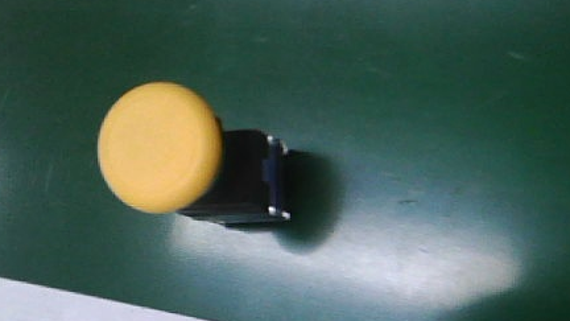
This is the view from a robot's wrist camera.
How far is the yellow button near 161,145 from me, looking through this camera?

181 mm

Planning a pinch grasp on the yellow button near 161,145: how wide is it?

36 mm

